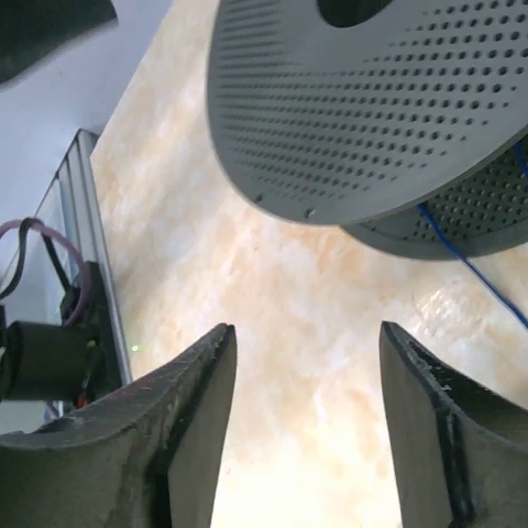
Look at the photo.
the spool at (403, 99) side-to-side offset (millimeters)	right: 29
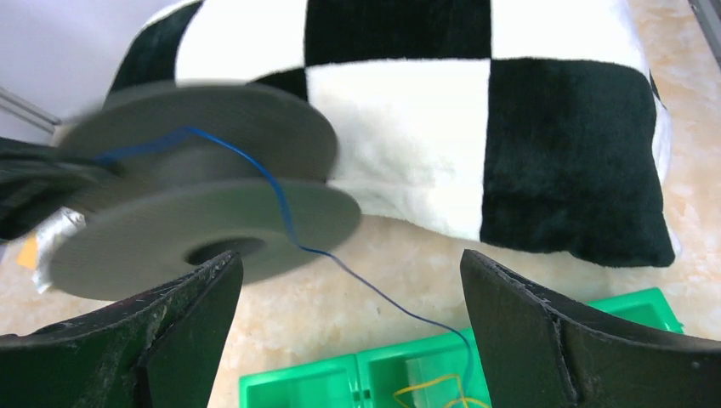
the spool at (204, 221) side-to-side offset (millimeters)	left: 82
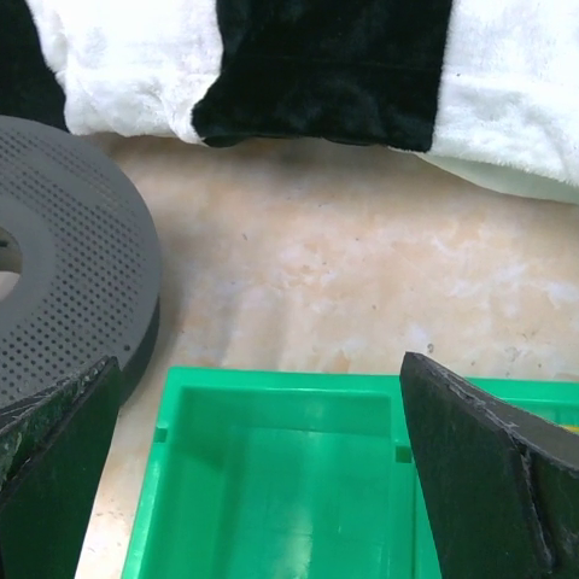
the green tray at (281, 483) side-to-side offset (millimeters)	right: 8
